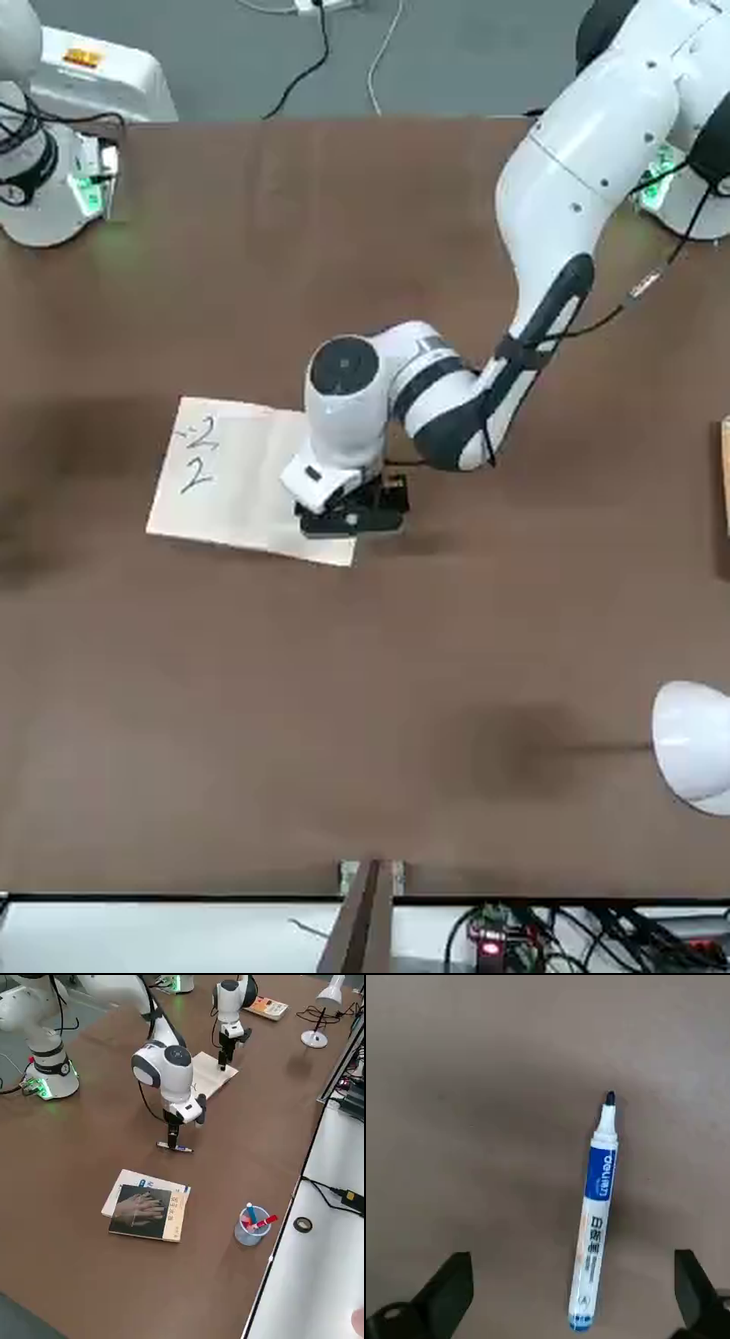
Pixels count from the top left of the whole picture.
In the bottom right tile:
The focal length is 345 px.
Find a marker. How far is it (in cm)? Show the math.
Position in the image: (594, 1219)
Edges: (581, 1209), (608, 1213)
Apparent span = √((608 - 581)² + (1213 - 1209)²) = 27 px
Actual span ≈ 1.5 cm
Distance = focal length · actual span / apparent span = 345 · 1.5 / 27 = 19.2 cm
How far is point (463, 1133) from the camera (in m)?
0.20
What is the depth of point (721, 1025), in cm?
18.0
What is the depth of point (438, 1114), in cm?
19.6
